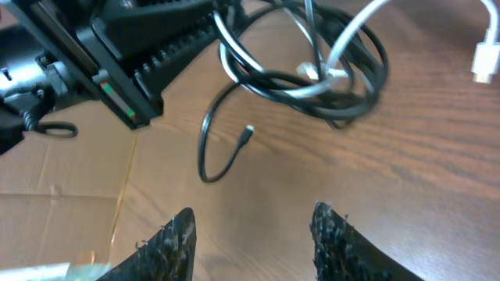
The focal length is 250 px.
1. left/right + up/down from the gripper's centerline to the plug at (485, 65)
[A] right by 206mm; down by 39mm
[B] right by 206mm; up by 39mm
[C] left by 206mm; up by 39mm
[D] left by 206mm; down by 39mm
B
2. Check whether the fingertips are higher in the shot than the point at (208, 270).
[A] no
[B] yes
B
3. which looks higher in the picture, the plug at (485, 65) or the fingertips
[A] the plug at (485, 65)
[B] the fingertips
A
